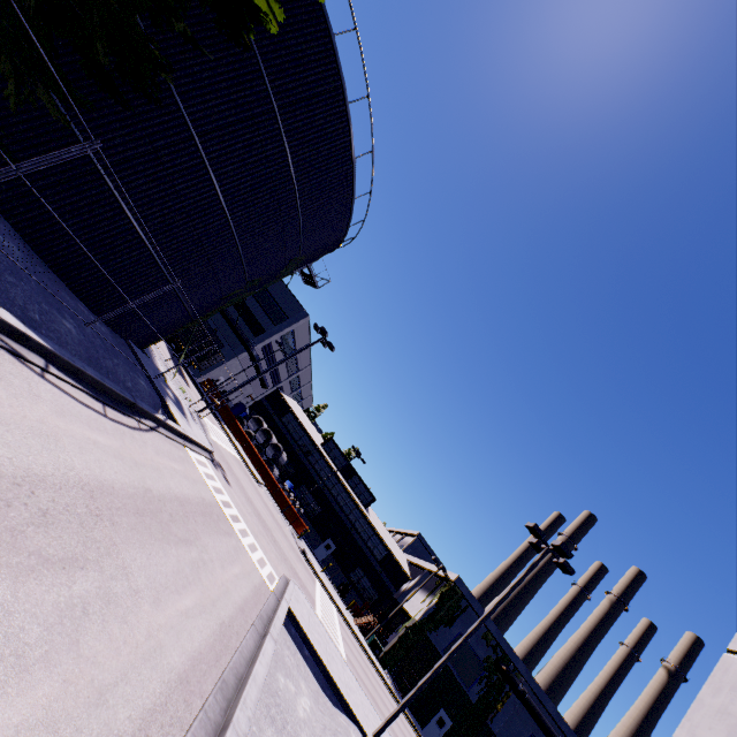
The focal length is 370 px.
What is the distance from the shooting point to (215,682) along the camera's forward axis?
6078mm

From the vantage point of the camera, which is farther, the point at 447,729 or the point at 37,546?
the point at 447,729

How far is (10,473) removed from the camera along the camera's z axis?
181 inches

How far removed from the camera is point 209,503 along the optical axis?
12945 millimetres

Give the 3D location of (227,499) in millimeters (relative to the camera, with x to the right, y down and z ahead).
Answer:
(-6334, 5869, 16547)

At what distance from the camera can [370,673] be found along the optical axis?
84.5 feet

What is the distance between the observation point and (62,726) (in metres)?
3.25

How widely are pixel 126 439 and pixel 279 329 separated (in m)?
36.5

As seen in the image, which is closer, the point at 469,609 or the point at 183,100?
the point at 183,100

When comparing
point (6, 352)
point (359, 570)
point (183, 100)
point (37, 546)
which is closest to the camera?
point (37, 546)

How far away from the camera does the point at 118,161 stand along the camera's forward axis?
11500 mm

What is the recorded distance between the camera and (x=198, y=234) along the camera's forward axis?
560 inches

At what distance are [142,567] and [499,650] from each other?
41588 mm

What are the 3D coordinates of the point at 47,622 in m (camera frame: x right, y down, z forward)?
(-3.28, 2.60, 3.77)

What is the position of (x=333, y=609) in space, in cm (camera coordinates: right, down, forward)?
(-274, 1881, 2873)

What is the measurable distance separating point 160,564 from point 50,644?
3.37m

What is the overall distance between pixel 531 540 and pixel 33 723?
1806cm

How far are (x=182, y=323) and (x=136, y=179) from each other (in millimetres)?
7765

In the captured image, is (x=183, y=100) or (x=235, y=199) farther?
(x=235, y=199)

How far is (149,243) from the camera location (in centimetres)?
1332

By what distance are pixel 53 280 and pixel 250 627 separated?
11717 mm

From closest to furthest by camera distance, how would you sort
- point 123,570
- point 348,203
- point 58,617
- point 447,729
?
point 58,617, point 123,570, point 348,203, point 447,729

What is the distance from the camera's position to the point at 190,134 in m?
12.2
